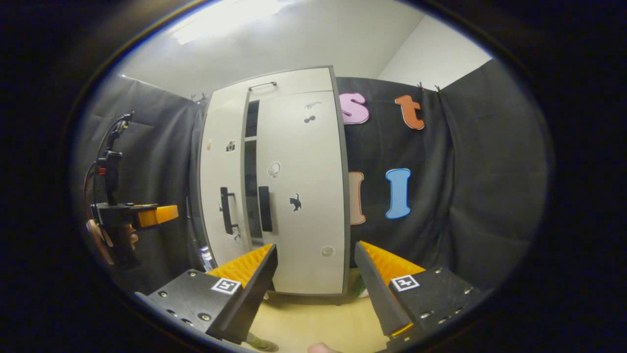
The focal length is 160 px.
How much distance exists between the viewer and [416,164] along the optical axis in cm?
76.9

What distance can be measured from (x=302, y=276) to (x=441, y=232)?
3.203ft

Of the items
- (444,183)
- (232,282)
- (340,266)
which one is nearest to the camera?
(232,282)

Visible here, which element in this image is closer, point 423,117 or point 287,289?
point 287,289

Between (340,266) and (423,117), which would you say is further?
(423,117)

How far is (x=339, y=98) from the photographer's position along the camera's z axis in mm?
443

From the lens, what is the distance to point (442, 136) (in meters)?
0.731

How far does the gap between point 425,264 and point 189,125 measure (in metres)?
2.103

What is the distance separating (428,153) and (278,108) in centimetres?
86.8

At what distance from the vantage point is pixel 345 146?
0.433 m

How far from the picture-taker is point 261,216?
1.419 feet

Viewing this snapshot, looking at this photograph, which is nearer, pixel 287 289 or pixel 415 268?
pixel 415 268

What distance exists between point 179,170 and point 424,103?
1.744m

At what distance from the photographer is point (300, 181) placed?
0.438 metres

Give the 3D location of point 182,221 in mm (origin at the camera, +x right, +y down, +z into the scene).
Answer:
(-918, 327, 773)

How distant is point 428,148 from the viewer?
0.761 m

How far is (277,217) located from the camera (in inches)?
17.30

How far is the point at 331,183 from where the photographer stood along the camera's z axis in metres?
0.432

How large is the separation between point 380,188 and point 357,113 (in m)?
0.489

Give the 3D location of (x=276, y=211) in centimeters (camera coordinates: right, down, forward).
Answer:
(-11.2, 10.3, 44.0)

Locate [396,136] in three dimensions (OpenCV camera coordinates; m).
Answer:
(0.462, -0.284, 0.773)

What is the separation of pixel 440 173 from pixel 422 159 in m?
0.169

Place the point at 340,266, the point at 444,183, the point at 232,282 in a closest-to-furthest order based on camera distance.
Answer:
the point at 232,282 → the point at 340,266 → the point at 444,183
